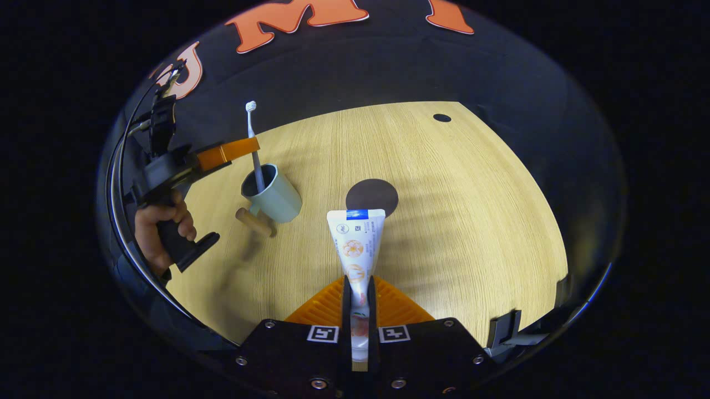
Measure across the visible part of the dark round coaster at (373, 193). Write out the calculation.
Actual size ≈ 8.3 cm
Edge pixels: (349, 191), (397, 201)
Apparent size = √((397 - 349)² + (201 - 191)²) = 49 px
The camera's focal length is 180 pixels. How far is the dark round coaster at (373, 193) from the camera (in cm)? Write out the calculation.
Depth = focal length · actual size / apparent size = 180 · 8.3 / 49 = 30.5 cm
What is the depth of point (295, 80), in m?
0.39
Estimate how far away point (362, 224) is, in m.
0.12
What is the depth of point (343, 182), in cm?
31.6
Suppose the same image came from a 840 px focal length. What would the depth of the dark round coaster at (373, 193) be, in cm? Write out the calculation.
Depth = focal length · actual size / apparent size = 840 · 8.3 / 49 = 142.3 cm
